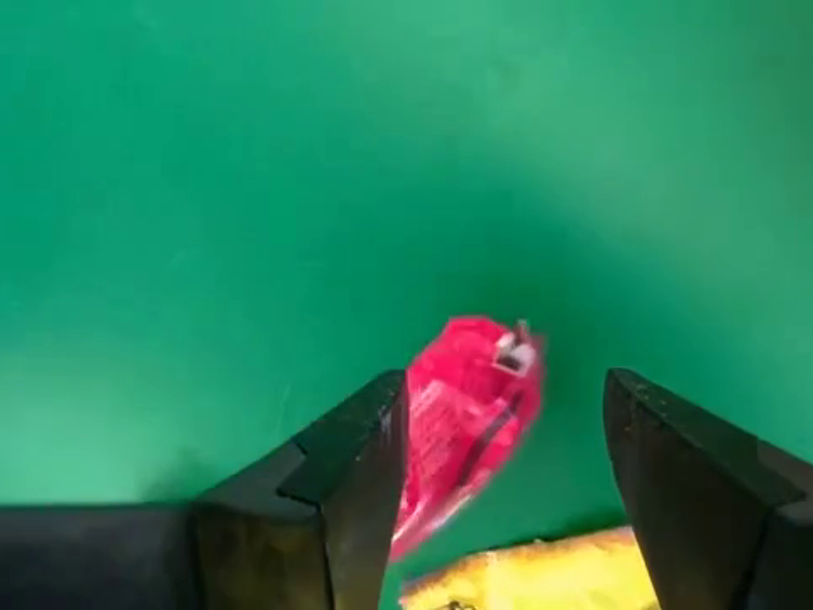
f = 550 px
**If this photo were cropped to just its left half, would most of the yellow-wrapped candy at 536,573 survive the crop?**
No.

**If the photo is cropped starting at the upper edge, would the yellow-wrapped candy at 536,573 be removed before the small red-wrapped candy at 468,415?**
No.

